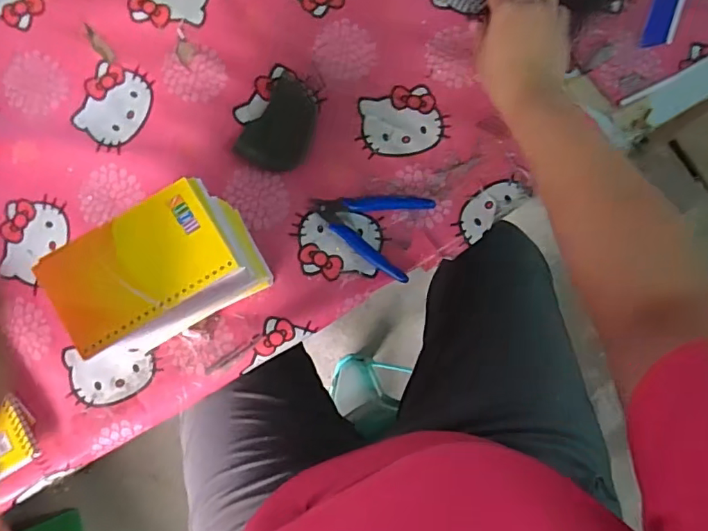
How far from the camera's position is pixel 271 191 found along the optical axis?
517mm

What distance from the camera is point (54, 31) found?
1.825ft

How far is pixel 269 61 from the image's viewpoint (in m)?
0.539

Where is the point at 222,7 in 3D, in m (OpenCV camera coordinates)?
(-0.133, -0.263, 0.553)

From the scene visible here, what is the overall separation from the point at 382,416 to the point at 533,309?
22.9 centimetres

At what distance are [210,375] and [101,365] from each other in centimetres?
10.6

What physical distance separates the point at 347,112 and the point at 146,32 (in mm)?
224

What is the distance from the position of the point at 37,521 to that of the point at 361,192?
3.503ft

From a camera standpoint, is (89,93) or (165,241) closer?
(165,241)

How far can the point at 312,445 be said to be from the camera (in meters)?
0.540

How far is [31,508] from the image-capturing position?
41.55 inches

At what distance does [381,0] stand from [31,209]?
16.21 inches

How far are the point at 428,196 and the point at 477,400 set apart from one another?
213 mm

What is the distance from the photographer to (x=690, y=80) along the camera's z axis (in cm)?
50.8

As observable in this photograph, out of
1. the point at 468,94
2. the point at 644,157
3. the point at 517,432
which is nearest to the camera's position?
the point at 517,432

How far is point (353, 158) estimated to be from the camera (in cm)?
51.9

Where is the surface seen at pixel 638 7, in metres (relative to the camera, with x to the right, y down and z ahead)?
(0.291, -0.261, 0.524)

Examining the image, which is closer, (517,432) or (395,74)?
(517,432)

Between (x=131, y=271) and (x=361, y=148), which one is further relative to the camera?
(x=361, y=148)

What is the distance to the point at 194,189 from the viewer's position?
39.5 centimetres

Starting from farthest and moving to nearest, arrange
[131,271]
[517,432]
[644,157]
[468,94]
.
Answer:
[644,157] → [468,94] → [517,432] → [131,271]

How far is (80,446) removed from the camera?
0.479 meters

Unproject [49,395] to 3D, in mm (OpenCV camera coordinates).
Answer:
(-286, 124, 486)
